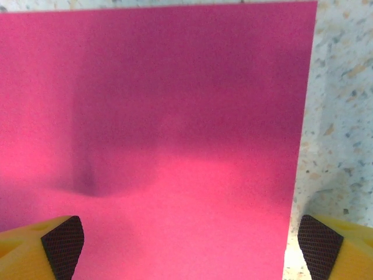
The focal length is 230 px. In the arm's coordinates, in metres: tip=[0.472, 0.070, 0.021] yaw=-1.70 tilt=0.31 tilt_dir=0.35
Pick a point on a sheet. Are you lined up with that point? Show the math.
Sheet: at (158, 141)
Spot straight below the gripper: (194, 214)
Gap right in the picture ≈ -0.015 m
Gap up in the picture ≈ 0.033 m
Picture right, in the arm's axes = (cos(yaw), sin(yaw)) = (cos(-1.70), sin(-1.70)) = (-0.129, -0.992)
Picture up, in the arm's axes = (-sin(yaw), cos(yaw)) = (0.992, -0.129)
Move = gap right × picture right + gap up × picture up = -0.015 × (-0.129, -0.992) + 0.033 × (0.992, -0.129) = (0.035, 0.011) m
New position = tip + move = (0.472, 0.070) + (0.035, 0.011) = (0.507, 0.081) m
Length of the move = √(0.035² + 0.011²) = 0.037 m
Lined up (within 0.02 m)? 0.037 ≥ 0.02, so no
